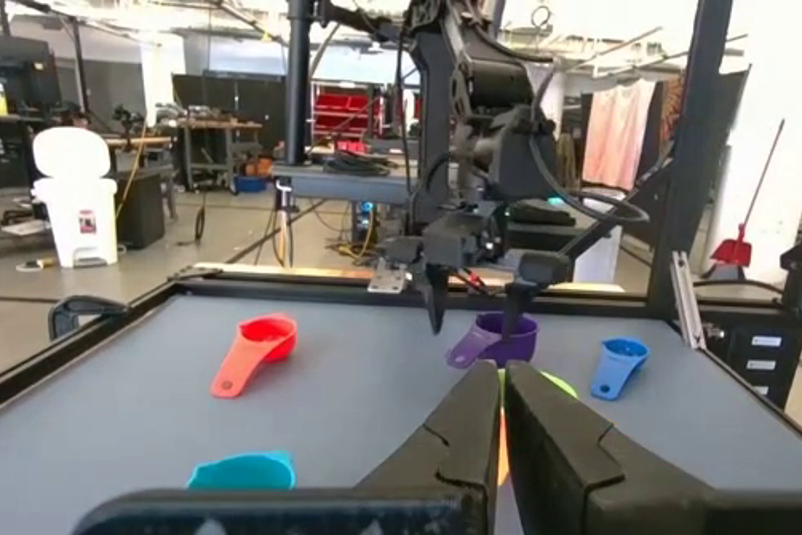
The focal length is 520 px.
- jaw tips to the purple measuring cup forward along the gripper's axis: 40.4cm.
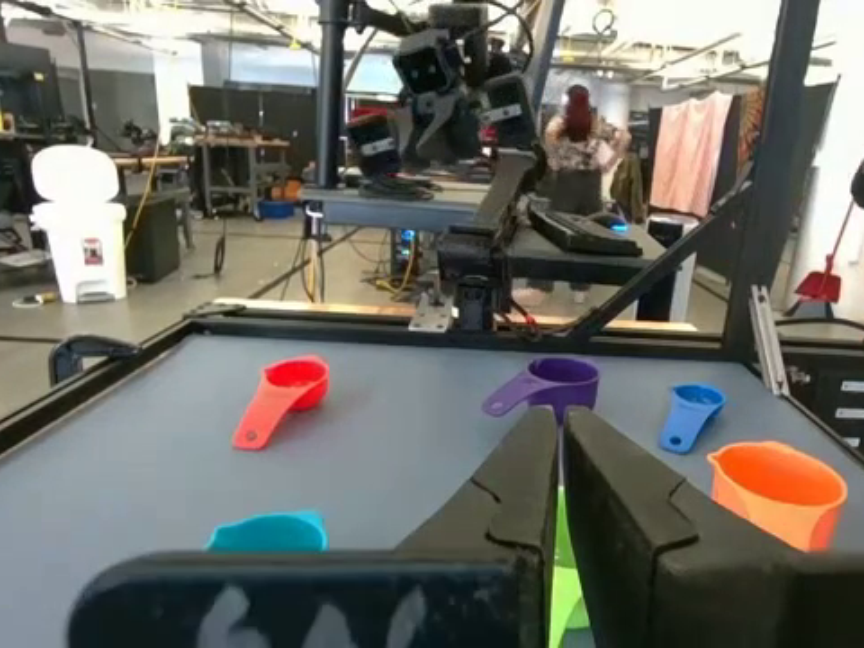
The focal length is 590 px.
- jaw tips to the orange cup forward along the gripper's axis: 25.2cm.
